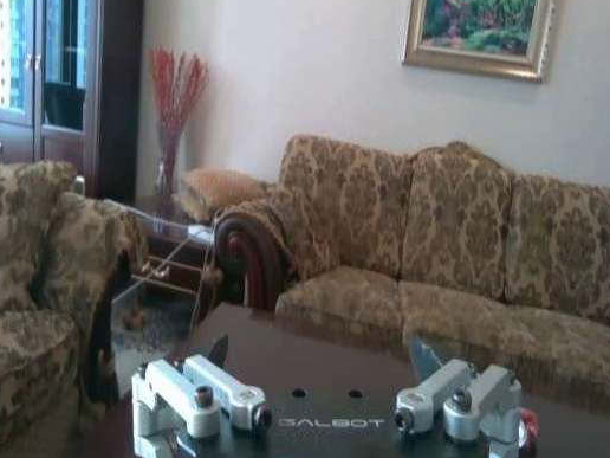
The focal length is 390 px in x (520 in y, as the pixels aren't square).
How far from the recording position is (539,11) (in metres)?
2.14

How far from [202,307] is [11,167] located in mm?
866

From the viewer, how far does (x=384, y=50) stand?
2341 mm

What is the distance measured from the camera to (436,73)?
2299mm

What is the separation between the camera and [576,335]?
5.337 ft

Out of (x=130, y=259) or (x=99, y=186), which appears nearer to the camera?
(x=130, y=259)

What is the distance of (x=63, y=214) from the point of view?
1.24m

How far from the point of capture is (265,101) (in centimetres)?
251.0

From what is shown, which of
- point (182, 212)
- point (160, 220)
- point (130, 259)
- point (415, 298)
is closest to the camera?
point (130, 259)

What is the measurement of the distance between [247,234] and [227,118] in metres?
1.11

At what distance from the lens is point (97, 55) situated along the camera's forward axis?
7.413 ft

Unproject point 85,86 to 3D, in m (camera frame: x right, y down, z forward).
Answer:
(-1.343, -0.652, 2.305)

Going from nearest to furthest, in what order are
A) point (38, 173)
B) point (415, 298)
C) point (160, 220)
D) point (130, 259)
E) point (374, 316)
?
point (38, 173) < point (130, 259) < point (374, 316) < point (415, 298) < point (160, 220)

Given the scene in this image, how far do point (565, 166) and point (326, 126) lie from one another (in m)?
1.40

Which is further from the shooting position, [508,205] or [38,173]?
[508,205]

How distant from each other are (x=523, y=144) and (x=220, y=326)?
1997 mm

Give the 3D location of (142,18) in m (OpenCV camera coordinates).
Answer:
(-1.121, -1.090, 2.597)

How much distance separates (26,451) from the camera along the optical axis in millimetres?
1024

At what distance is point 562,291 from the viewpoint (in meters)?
1.92

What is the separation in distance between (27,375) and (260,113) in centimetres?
184.0

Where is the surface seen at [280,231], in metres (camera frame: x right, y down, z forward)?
(-0.111, 0.007, 1.765)

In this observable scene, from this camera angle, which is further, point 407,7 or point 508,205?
point 407,7

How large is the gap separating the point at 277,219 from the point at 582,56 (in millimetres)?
1858
